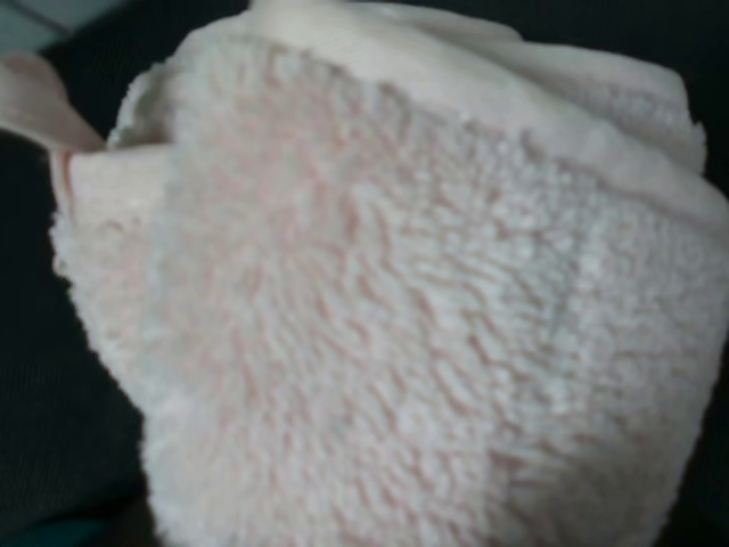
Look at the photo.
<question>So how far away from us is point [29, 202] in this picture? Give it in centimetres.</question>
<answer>24</answer>
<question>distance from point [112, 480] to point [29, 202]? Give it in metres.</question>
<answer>0.10</answer>
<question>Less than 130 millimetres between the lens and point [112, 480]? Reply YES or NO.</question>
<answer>NO</answer>
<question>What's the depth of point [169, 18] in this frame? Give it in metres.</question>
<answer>0.24</answer>
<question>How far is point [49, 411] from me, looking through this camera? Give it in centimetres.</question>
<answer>25</answer>
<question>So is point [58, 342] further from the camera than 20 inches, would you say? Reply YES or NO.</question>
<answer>NO</answer>
